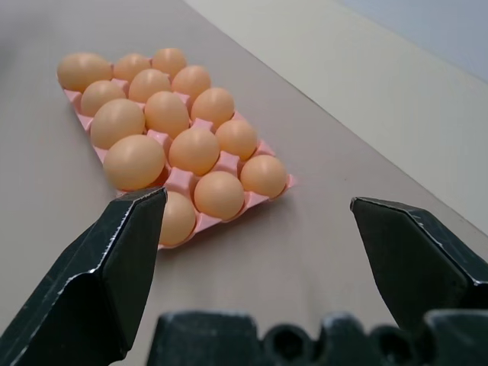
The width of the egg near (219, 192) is 3.8 centimeters.
